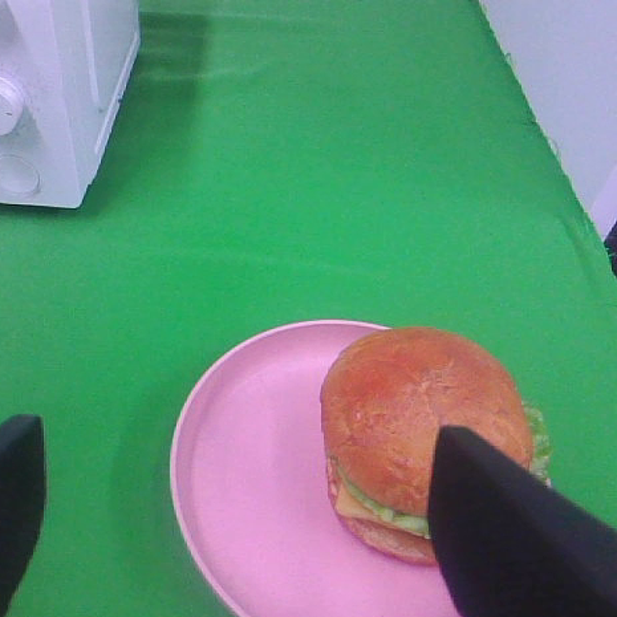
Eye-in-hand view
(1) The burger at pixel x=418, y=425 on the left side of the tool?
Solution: No
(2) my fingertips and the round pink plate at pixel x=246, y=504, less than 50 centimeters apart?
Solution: Yes
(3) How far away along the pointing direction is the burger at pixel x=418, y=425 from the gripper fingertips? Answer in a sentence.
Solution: The approach-axis offset between the TCP and the burger at pixel x=418, y=425 is 163 millimeters.
